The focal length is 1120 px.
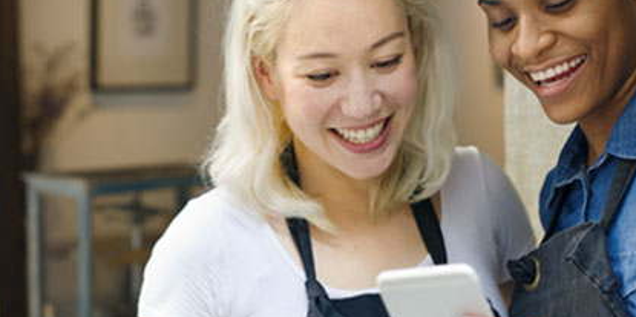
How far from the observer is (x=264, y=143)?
1.60 m

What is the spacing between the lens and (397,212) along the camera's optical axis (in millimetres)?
1636

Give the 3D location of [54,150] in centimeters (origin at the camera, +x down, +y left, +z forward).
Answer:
(-3, 115, 490)

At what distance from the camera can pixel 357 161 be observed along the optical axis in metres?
1.49

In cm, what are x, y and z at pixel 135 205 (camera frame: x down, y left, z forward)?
(14, 55, 336)

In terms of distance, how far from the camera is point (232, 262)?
1513 mm

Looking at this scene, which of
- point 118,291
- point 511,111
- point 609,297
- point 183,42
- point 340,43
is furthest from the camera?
point 183,42

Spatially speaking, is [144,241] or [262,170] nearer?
[262,170]

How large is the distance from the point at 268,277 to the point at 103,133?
3.69 meters

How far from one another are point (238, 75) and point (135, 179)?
6.09ft

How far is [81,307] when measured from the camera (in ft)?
10.7

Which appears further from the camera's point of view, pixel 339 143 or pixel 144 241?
pixel 144 241

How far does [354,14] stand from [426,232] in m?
0.34

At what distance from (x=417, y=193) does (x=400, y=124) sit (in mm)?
160

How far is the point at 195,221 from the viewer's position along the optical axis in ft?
5.05

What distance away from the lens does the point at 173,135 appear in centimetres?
534

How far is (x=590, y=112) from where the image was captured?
1.27m

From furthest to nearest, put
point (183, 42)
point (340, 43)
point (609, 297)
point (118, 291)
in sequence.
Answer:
point (183, 42), point (118, 291), point (340, 43), point (609, 297)

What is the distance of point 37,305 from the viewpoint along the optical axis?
3.44 m

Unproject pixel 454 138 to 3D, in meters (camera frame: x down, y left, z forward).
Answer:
(-0.03, -0.20, 1.65)

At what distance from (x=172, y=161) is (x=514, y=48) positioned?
429 cm

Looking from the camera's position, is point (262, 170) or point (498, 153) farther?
point (498, 153)

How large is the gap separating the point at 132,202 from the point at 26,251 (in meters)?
1.56
